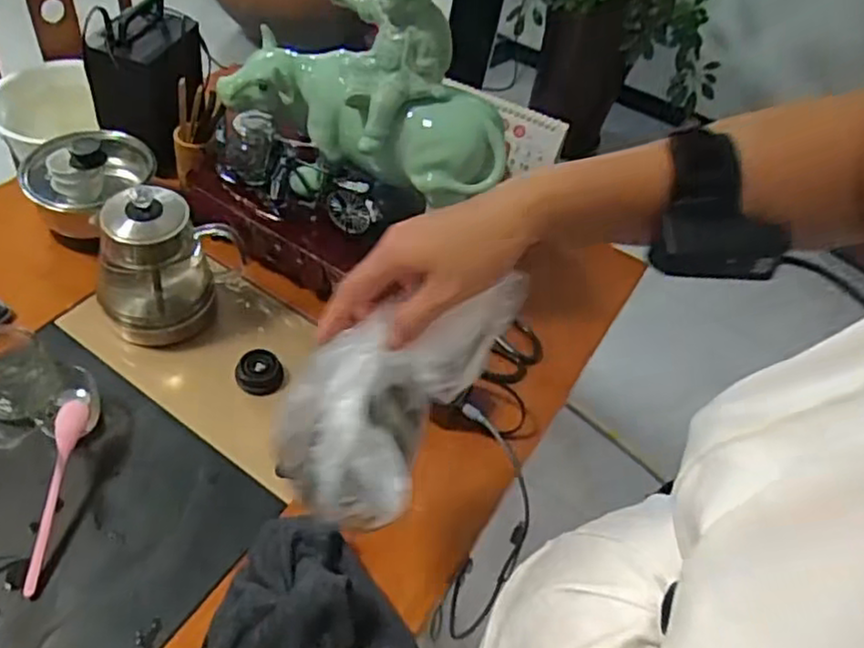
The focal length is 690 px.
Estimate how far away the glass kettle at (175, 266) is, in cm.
78.3
